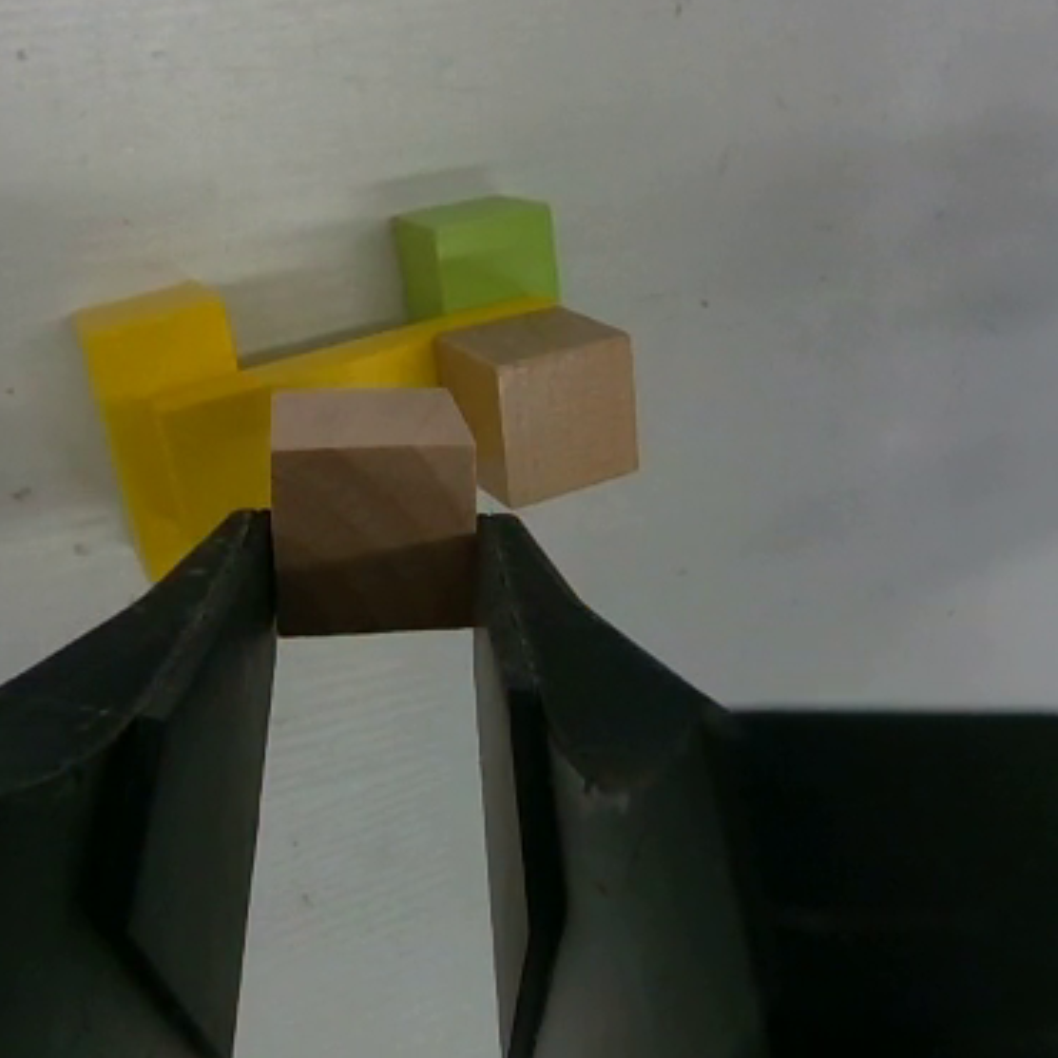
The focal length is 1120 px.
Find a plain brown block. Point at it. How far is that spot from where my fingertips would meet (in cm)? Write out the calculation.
Where the fingertips would meet: at (364, 592), depth: about 14.8 cm
Plain brown block: at (372, 469), depth: about 13.6 cm
Forward = object depth - fingertip depth = 13.6 - 14.8 = -1.2 cm
Right of the fingertips: about 0.2 cm
Down from the fingertips: about -1.7 cm
Distance = sqrt(forward^2 + right^2 + down^2) = sqrt((-1.2)^2 + 0.2^2 + (-1.7)^2) = 2.1 cm
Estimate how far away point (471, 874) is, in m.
0.28
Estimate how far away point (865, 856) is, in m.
0.03
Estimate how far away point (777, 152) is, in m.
0.27
